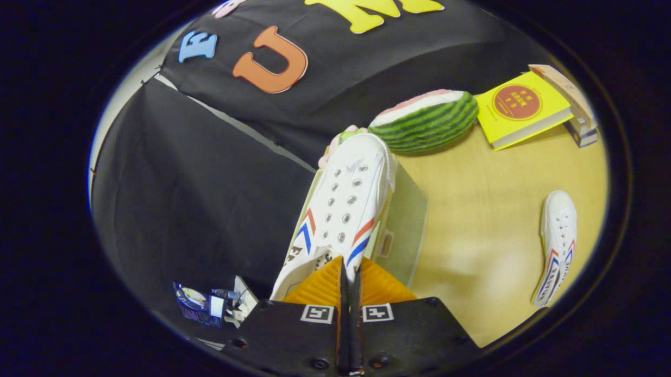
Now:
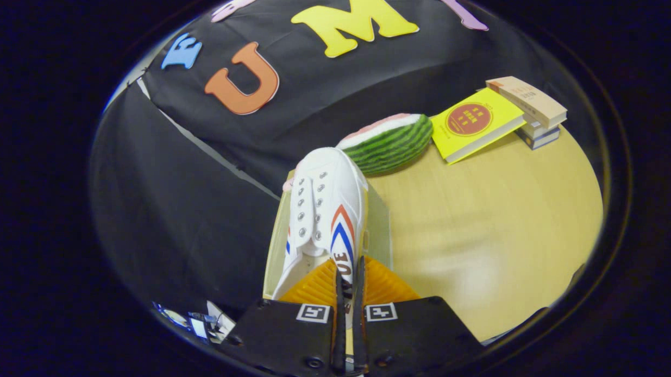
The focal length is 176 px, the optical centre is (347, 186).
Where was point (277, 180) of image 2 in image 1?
[314, 154]
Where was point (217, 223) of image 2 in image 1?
[252, 200]
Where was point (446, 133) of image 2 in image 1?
[493, 114]
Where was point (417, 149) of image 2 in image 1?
[460, 130]
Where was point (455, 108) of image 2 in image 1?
[502, 88]
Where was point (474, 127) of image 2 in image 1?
[523, 112]
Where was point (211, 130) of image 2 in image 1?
[243, 109]
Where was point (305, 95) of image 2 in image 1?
[338, 70]
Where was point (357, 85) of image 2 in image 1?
[392, 58]
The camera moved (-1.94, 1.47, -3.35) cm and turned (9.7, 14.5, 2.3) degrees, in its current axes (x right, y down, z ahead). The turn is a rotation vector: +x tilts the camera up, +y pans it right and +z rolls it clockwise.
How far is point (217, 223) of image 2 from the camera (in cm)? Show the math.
In image 1: (252, 200)
Lens distortion: too large to triangulate
Estimated depth ≈ 64.3 cm
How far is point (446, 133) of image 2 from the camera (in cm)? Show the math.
In image 1: (493, 114)
Lens distortion: too large to triangulate
Estimated depth ≈ 39.6 cm
